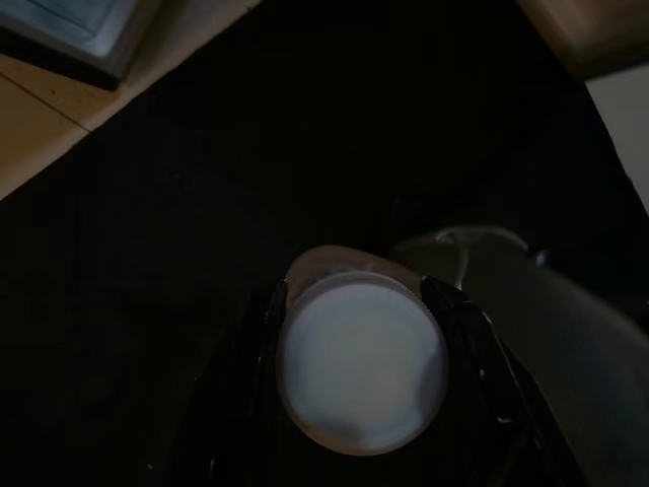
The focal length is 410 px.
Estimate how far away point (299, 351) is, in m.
0.09
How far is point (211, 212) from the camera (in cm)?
54.0
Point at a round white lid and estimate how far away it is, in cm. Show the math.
Position in the image: (361, 357)
Opposite edges: (362, 272), (362, 455)
Span in the image = 455 - 272 = 183 px
True span ≈ 3.7 cm
Distance = focal length · true span / span in the image = 410 · 3.7 / 183 = 8.3 cm
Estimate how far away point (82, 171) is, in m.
0.53
